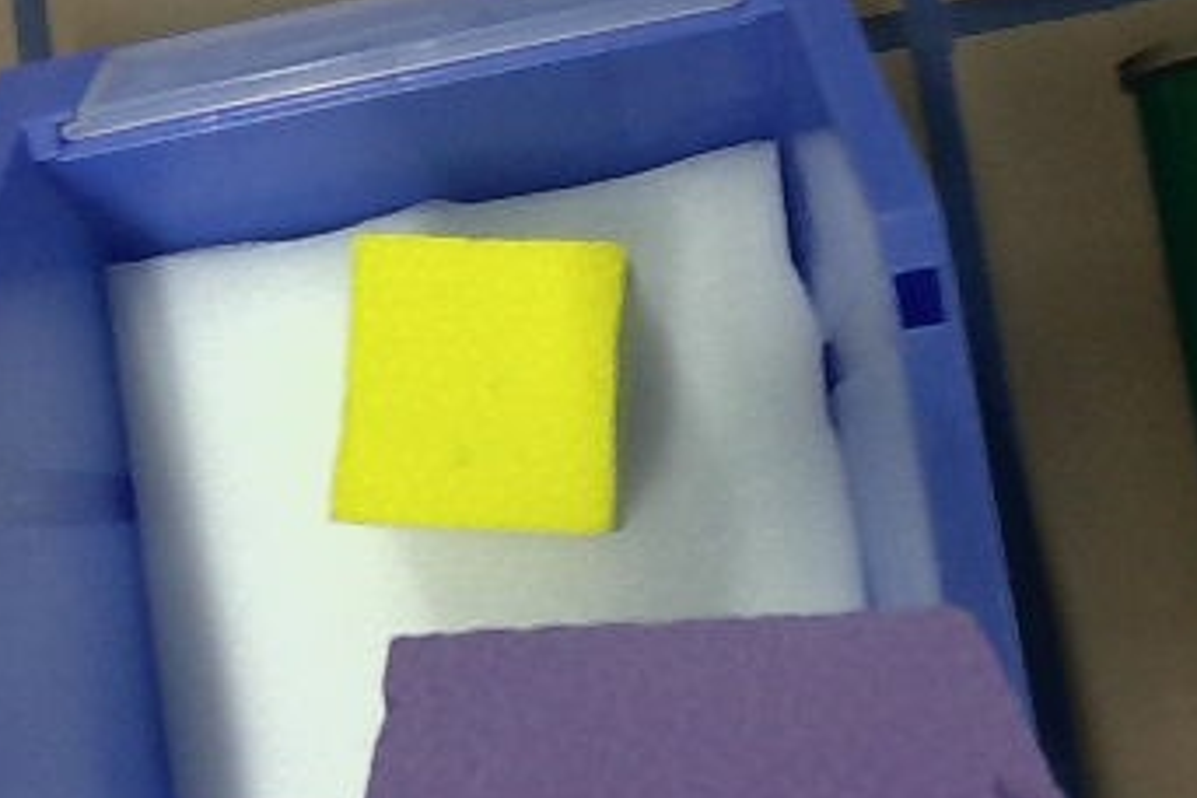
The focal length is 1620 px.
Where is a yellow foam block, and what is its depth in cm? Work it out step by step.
Position in the image: (484, 341)
Opposite edges: (473, 525), (486, 238)
Apparent span = √((486 - 473)² + (525 - 238)²) = 287 px
Actual span ≈ 5.9 cm
Depth = focal length · actual span / apparent span = 1620 · 5.9 / 287 = 33.3 cm
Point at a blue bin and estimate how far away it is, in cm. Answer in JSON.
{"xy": [624, 61], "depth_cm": 37.0}
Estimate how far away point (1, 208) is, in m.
0.355
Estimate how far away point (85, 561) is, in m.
0.368
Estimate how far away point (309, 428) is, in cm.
40.0
